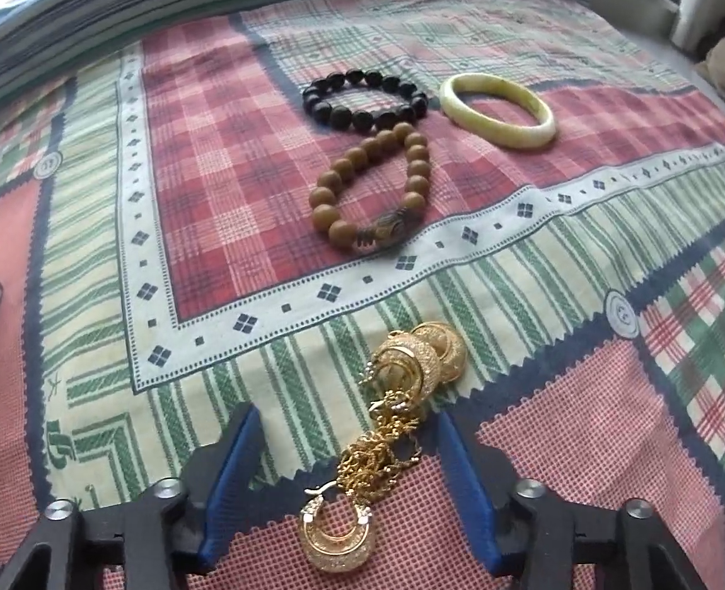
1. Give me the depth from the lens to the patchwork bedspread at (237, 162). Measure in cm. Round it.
around 19 centimeters
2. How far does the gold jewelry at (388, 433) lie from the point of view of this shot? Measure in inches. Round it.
around 5 inches
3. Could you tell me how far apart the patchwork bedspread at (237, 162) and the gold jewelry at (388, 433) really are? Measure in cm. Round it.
around 15 centimeters
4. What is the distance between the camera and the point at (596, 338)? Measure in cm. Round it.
around 14 centimeters
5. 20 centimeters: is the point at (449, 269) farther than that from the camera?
no
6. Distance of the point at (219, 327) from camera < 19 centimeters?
yes
